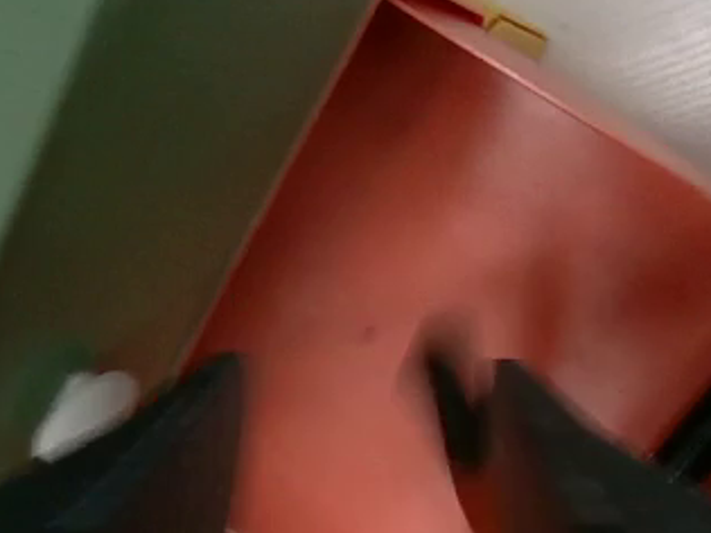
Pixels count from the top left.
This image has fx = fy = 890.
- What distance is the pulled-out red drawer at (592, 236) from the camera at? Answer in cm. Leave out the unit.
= 22.6
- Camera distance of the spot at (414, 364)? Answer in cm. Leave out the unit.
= 25.3
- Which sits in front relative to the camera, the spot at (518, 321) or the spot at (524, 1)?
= spot at (518, 321)
